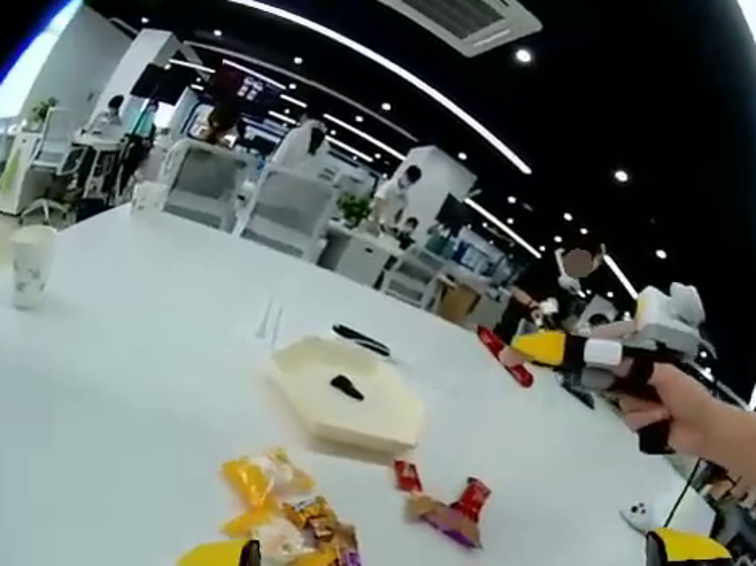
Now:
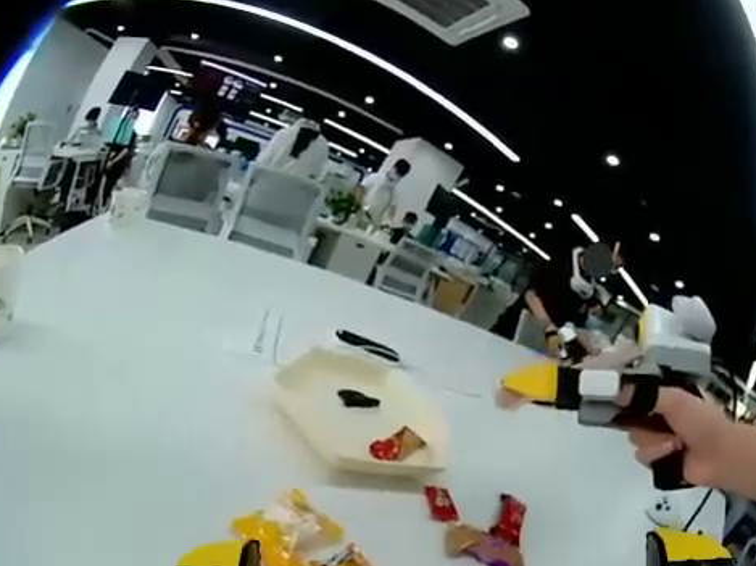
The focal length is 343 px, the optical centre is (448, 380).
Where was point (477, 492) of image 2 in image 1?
[445, 473]
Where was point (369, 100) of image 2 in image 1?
[386, 107]
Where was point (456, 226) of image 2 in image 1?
[468, 236]
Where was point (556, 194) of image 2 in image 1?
[567, 207]
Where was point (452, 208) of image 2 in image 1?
[463, 217]
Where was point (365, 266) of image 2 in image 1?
[373, 271]
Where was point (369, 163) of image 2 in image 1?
[385, 169]
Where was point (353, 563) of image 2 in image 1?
[319, 508]
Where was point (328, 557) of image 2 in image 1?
[297, 501]
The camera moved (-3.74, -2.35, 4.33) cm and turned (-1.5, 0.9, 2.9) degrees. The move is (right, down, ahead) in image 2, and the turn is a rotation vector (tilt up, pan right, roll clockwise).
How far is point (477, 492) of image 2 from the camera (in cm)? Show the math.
Same point in image 1: (445, 473)
Lens distortion: small
Corrected for the turn = (445, 473) rotated by (1.5, -0.9, -2.9) degrees = (444, 464)
Parallax in x = 444 - 477 = -33 px
Pixels from centre = 444 - 448 = -4 px
Depth = (focal length * move right - pixels from centre * move ahead) / parallax = (343 * (-3.74) - (-4) * 4.33) / (-33) = (-1282.82 - (-17.32)) / (-33) = -1265.5 / (-33) = 38.3 cm
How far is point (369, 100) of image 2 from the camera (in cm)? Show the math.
Same point in image 1: (386, 107)
Lens distortion: too large to triangulate
Depth by eye: about 379.1 cm
